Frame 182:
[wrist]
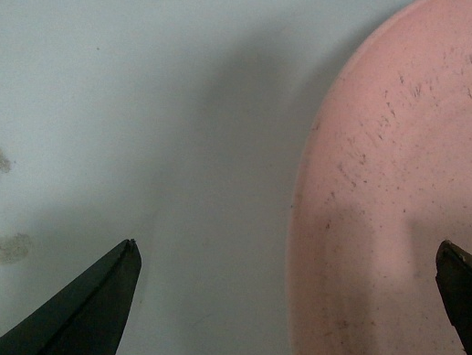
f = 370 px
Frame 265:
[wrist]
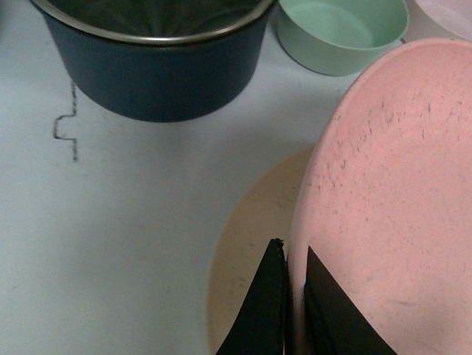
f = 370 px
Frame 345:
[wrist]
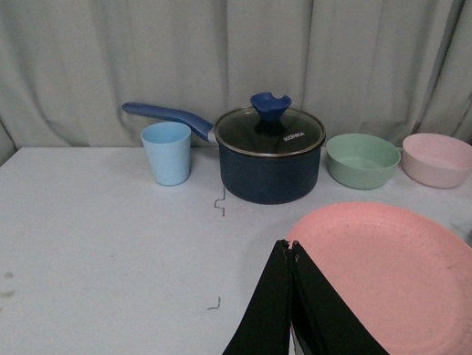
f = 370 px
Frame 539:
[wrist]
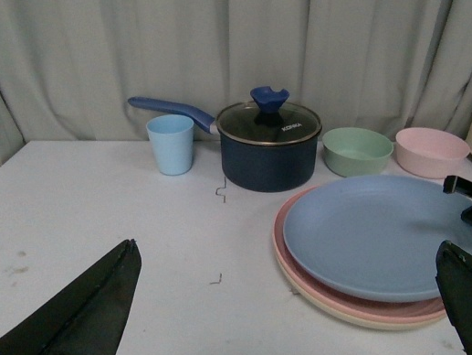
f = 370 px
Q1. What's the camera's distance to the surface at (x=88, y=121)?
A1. 70 cm

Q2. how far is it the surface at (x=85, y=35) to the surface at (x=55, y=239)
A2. 32 cm

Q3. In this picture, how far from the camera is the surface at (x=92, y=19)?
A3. 56 cm

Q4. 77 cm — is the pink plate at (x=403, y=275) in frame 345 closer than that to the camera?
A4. yes

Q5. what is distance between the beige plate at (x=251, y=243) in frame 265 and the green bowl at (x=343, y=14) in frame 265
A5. 26 cm

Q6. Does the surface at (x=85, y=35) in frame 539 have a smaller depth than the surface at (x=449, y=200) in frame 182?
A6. no

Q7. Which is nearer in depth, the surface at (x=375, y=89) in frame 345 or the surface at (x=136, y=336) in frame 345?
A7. the surface at (x=136, y=336) in frame 345

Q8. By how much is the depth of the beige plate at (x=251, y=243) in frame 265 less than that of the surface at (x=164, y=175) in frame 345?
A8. 37 cm

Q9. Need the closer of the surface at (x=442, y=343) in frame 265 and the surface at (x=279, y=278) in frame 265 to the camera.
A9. the surface at (x=279, y=278) in frame 265

